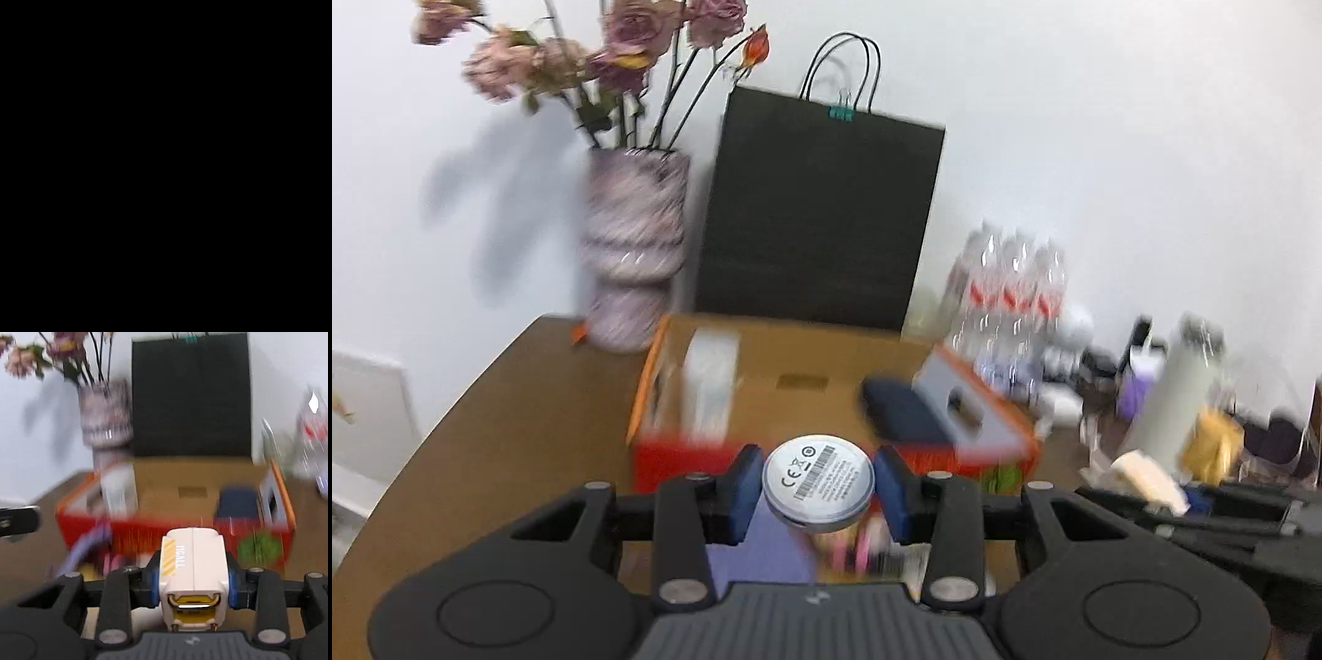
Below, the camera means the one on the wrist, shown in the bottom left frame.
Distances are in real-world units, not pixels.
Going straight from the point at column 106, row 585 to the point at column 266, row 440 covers 54.8cm.
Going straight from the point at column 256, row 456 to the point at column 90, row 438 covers 39.6cm.
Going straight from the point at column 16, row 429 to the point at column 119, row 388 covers 51.0cm.
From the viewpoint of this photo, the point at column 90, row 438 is 59.9cm away.
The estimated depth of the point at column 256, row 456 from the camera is 61.7cm.
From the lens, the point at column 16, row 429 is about 83.8cm away.
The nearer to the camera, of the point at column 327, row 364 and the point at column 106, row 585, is the point at column 106, row 585.
